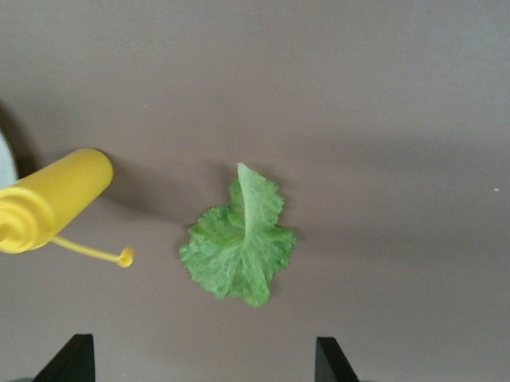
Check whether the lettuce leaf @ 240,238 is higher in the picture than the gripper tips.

yes

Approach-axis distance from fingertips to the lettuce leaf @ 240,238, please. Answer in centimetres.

23.3 centimetres

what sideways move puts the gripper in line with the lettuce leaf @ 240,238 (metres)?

0.021 metres right

